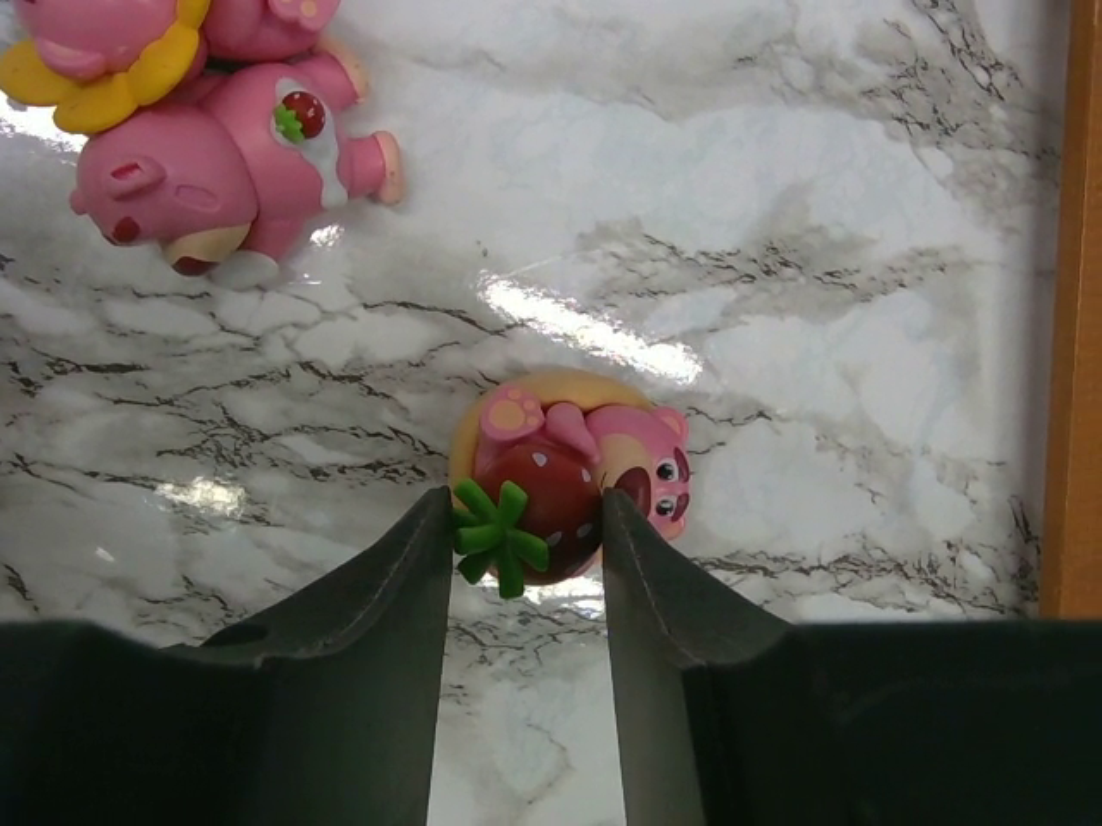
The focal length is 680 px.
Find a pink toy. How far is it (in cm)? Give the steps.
Pixel: (219, 171)
Edge pixels: (112, 240), (336, 119)
Size in pixels = √((336 − 112)² + (240 − 119)²) = 255 px
Real size ≈ 5.0 cm
Distance from the camera = focal length × real size / size in pixels = 680 × 5.0 / 255 = 13.3 cm
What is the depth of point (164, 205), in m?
0.129
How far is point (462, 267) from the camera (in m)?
0.178
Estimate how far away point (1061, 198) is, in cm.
20.2
